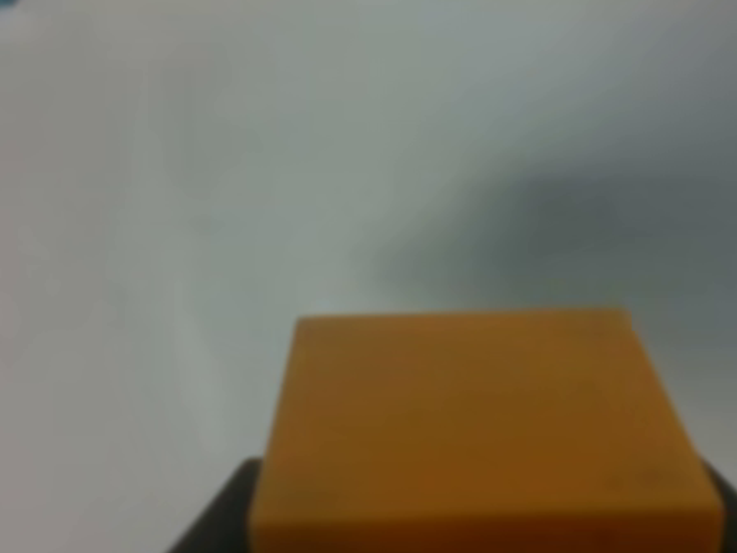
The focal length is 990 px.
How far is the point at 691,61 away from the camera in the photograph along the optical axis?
0.192 m

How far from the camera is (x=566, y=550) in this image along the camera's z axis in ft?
0.295

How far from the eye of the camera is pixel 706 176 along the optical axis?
19.4 centimetres

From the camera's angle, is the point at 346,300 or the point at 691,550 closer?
the point at 691,550

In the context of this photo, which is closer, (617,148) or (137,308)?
(617,148)

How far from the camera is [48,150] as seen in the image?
0.226m

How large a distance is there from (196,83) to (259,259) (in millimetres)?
40

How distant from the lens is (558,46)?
197 millimetres

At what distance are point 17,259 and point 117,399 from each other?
0.039m

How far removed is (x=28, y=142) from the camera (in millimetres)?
227

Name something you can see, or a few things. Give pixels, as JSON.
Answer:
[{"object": "orange cube", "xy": [479, 464]}]

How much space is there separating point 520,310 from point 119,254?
90 mm

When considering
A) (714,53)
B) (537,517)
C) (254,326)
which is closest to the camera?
(537,517)

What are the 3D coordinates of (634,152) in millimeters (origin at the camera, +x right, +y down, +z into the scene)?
(53, -25, 197)

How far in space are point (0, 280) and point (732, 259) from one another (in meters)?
0.161

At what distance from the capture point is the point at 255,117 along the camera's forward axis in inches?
8.38

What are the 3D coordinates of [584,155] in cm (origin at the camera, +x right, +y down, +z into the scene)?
(4.4, -2.5, 19.9)

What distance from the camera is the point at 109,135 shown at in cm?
22.1
